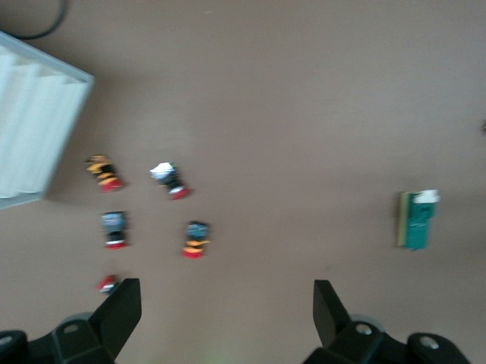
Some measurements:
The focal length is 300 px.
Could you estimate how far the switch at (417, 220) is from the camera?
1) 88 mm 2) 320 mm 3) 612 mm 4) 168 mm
3)
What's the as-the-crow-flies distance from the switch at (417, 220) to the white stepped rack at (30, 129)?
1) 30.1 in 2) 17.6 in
1)
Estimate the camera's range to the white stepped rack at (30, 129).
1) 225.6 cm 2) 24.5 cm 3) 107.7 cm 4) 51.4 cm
4)
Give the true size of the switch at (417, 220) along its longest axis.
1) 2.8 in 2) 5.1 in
2)
